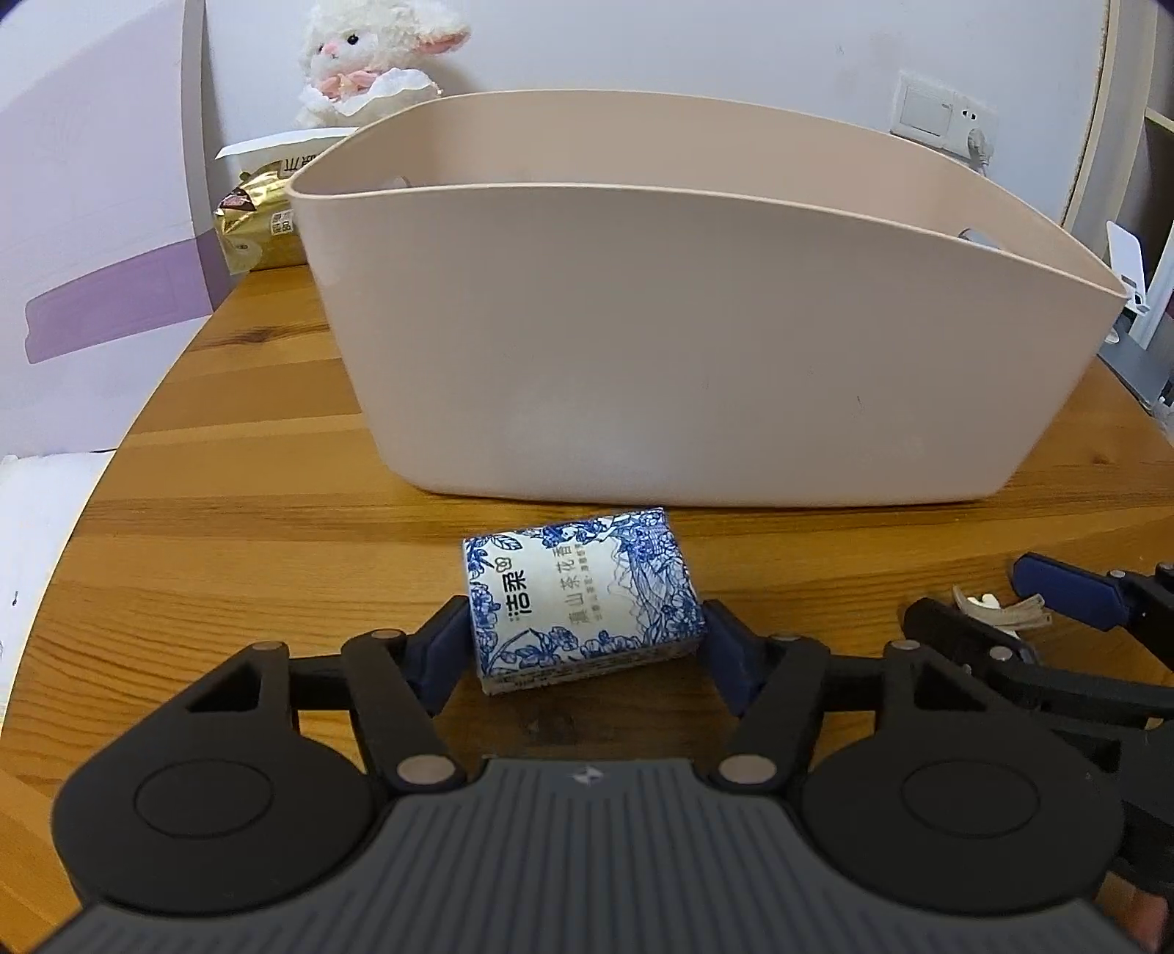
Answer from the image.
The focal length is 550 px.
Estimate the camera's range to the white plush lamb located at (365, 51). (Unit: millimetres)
I'd estimate 327 mm.
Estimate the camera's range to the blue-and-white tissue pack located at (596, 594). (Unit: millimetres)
I'd estimate 143 mm.
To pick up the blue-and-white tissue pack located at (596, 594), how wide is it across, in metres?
The blue-and-white tissue pack located at (596, 594): about 0.059 m.
